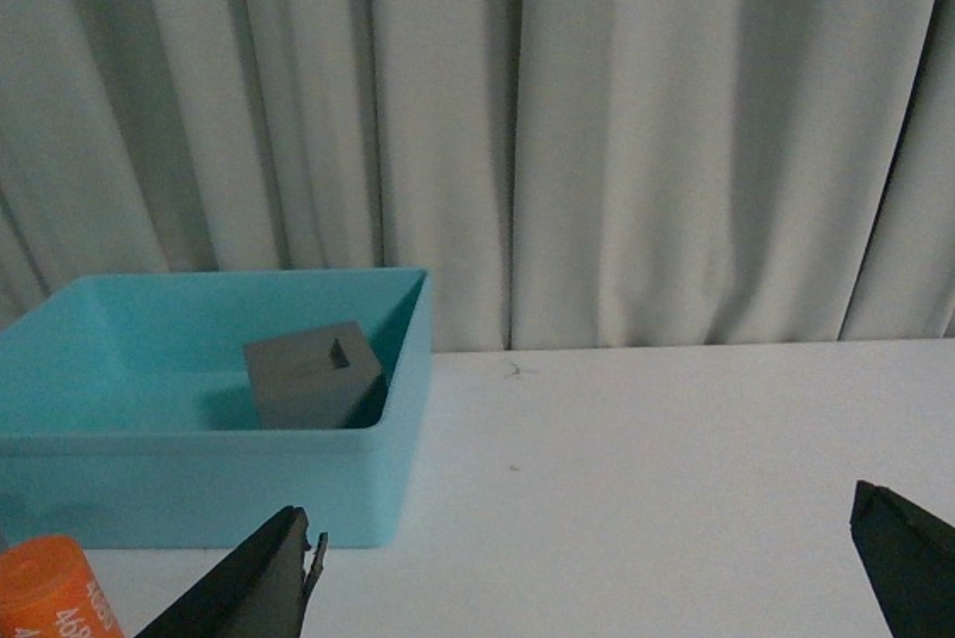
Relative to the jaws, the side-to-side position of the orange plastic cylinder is 23.0 centimeters to the left.
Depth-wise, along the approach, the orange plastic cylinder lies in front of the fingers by 14.7 centimeters.
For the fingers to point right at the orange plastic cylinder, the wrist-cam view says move down.
